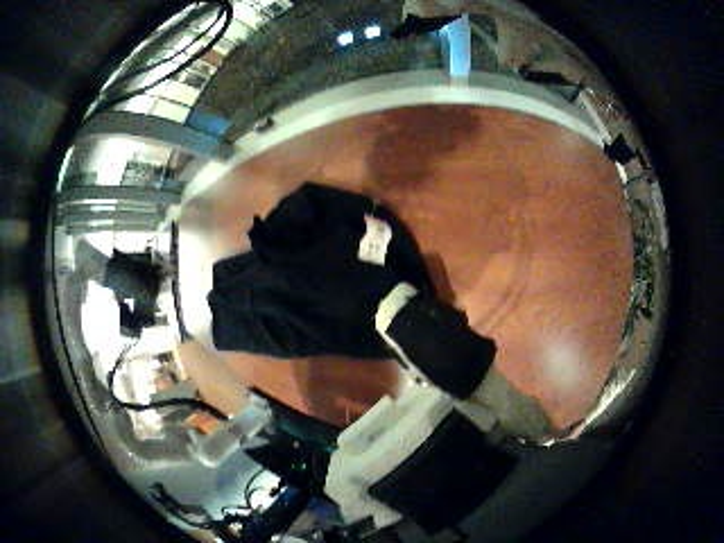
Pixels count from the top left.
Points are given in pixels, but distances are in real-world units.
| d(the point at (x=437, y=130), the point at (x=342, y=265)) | 245 millimetres. |
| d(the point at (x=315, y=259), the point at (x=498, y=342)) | 282 millimetres. |
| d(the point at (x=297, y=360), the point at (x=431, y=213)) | 348 millimetres. |
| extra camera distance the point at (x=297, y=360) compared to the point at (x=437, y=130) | 111 millimetres. |
